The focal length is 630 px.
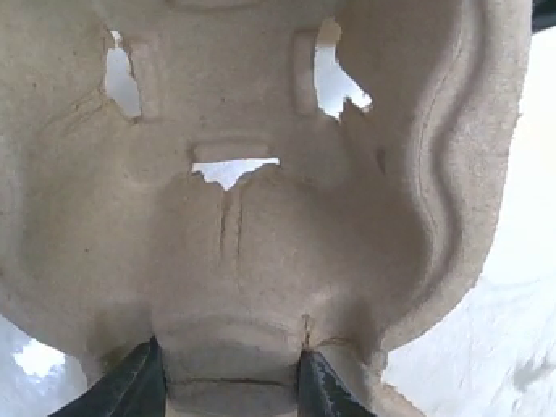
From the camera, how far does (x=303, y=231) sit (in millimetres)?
137

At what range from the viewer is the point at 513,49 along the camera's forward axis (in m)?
0.096

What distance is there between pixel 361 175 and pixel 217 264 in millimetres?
36

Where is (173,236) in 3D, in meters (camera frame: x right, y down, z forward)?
(-0.023, 0.006, 0.139)

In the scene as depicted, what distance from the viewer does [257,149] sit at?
13.9cm

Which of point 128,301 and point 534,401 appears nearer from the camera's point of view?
point 128,301

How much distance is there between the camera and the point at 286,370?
134mm

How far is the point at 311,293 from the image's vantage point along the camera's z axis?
0.433 ft

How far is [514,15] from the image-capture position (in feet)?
0.306

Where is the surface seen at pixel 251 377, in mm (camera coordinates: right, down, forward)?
(-6, 37, 136)

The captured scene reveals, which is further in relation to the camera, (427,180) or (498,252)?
(498,252)

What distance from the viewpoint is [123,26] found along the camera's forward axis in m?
0.127

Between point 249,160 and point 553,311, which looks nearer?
point 249,160

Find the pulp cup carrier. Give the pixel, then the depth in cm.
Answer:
(193, 109), 13.6 cm

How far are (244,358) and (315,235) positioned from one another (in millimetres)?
30

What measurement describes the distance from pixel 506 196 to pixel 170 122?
19.2 cm

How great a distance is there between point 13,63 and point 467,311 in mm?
231

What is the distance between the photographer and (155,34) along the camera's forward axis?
12.8 centimetres
